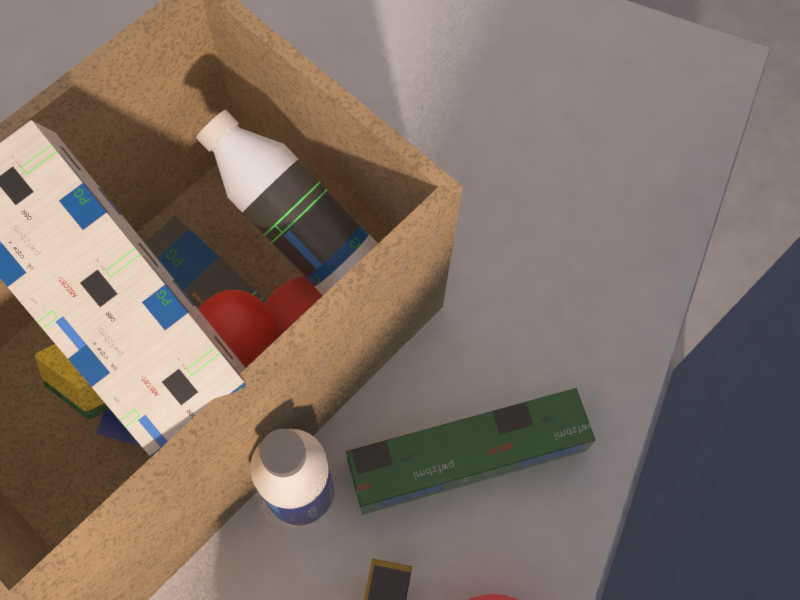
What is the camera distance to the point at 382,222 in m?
0.76

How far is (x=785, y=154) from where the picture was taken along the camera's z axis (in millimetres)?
1943

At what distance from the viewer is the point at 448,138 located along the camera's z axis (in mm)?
898

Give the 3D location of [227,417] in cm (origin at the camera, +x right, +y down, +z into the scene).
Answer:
(-10.6, 7.2, 57.9)

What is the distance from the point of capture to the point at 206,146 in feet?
2.23

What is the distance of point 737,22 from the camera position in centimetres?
206.6

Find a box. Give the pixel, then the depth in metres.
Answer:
(469, 450), 0.745 metres

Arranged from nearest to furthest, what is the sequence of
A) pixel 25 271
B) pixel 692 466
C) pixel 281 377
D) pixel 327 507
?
pixel 25 271
pixel 281 377
pixel 327 507
pixel 692 466

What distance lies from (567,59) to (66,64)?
494 millimetres

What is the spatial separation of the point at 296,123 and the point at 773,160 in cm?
147.5

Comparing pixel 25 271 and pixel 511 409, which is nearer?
pixel 25 271

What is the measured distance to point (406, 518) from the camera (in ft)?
2.51

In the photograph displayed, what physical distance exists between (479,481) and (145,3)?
0.58 metres

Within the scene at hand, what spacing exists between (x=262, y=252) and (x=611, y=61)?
1.300 ft

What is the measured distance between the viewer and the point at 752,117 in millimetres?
1975

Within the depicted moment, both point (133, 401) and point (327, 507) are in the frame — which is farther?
point (327, 507)

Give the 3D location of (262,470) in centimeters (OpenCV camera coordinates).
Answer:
(-9.4, 11.7, 64.5)

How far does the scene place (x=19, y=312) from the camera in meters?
0.80
